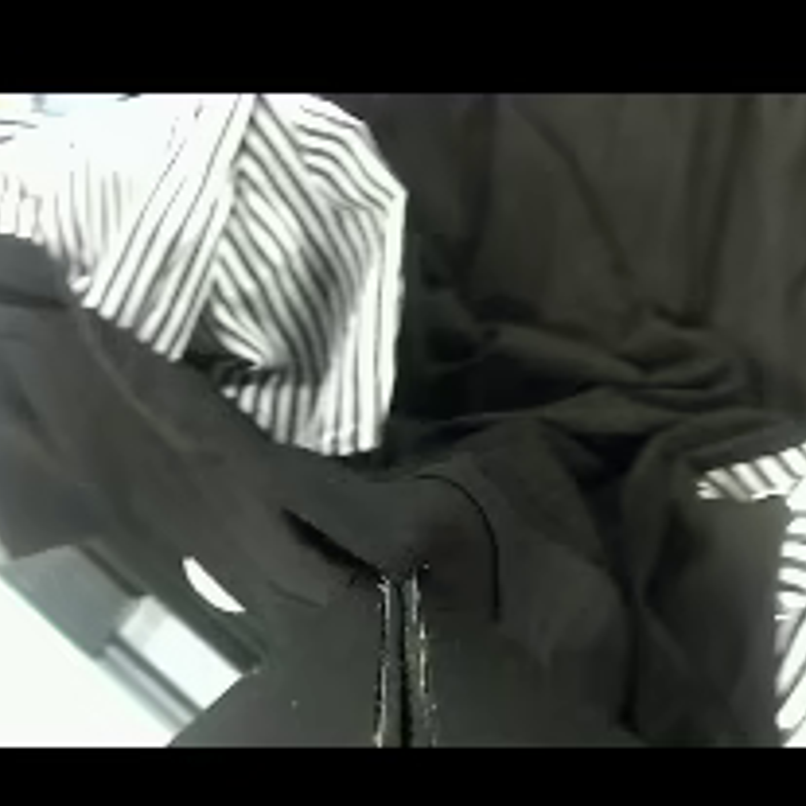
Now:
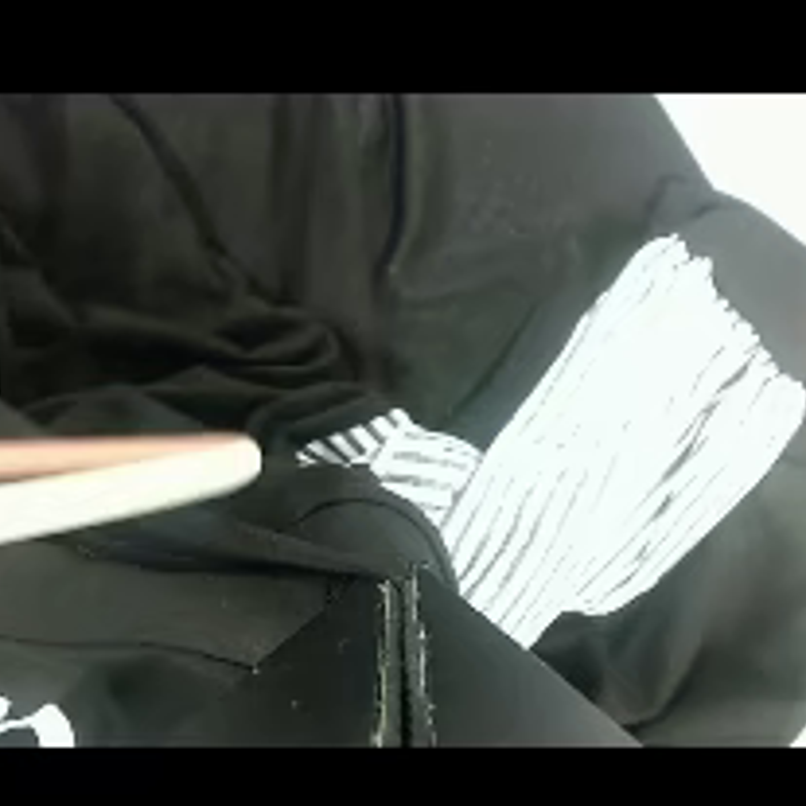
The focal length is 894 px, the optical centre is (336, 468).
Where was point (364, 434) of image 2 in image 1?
[773, 466]
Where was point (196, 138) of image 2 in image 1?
[612, 164]
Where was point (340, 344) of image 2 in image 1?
[749, 369]
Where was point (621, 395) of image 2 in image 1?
out of view
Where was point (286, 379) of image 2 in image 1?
[688, 402]
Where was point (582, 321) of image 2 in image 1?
out of view
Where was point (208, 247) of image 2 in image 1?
[615, 270]
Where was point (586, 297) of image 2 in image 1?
out of view
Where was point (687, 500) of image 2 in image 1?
out of view
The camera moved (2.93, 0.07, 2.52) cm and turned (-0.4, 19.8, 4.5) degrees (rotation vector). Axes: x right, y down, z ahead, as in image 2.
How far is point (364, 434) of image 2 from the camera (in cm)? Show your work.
Same point in image 1: (773, 466)
Lens distortion: small
Without the rotation = (773, 466) rotated by (0.4, -19.8, -4.5) degrees = (433, 441)
Parallax in x = 433 − 364 = 69 px
Pixels from centre = 433 − 336 = 97 px
Depth = (focal length × move right − pixels from centre × move ahead) / parallax = (894 × 2.93 − 97 × 2.52) / 69 = (2619.42 − 244.44) / 69 = 2374.98 / 69 = 34.4 cm
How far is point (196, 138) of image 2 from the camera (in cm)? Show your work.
Same point in image 1: (612, 164)
Lens distortion: small
Without the rotation = (612, 164) rotated by (0.4, -19.8, -4.5) degrees = (272, 161)
Parallax in x = 272 − 196 = 76 px
Pixels from centre = 272 − 336 = -64 px
Depth = (focal length × move right − pixels from centre × move ahead) / parallax = (894 × 2.93 − (-64) × 2.52) / 76 = (2619.42 − (-161.28)) / 76 = 2780.7 / 76 = 36.6 cm
